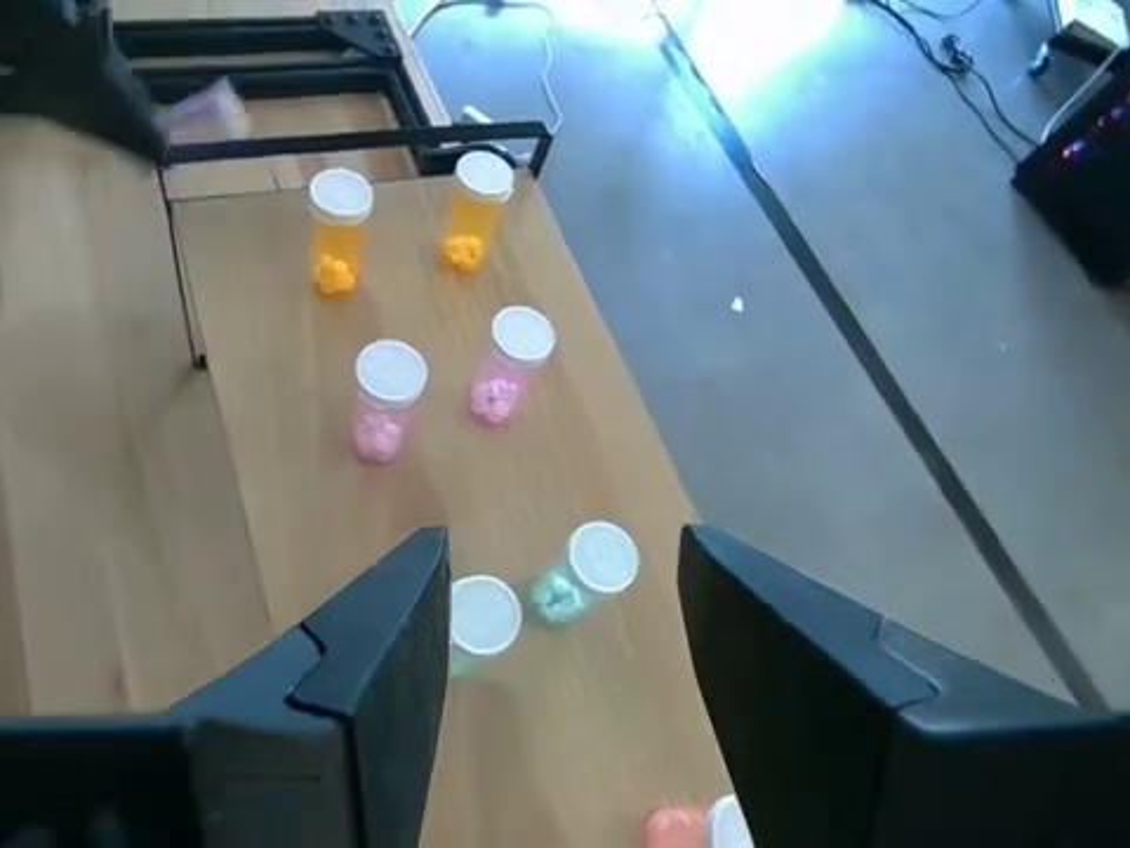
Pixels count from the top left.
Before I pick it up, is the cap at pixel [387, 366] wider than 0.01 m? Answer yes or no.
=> Yes
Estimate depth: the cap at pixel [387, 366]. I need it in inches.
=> Approximately 11.2 in
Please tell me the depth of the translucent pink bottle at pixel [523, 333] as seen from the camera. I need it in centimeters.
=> Approximately 30.9 cm
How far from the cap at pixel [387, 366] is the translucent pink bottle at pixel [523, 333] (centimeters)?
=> Approximately 5.9 cm
